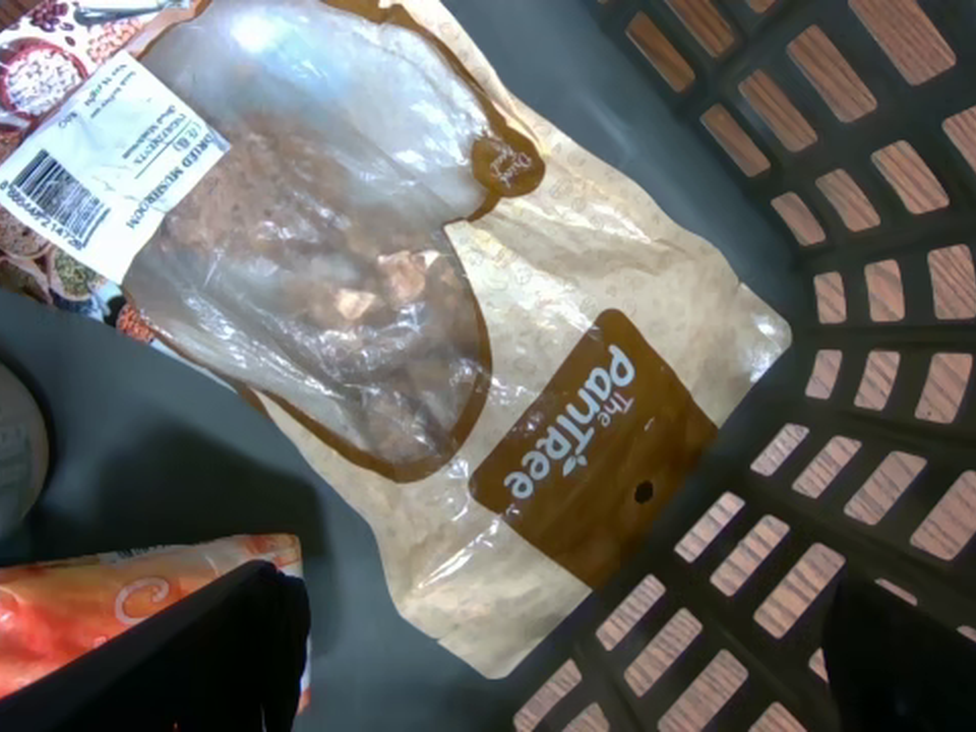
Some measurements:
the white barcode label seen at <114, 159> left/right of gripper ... left
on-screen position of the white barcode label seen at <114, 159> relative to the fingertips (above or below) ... above
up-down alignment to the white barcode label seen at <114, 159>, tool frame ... up by 4.7 cm
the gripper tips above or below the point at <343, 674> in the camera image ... above
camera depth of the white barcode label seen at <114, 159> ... 16.5 cm
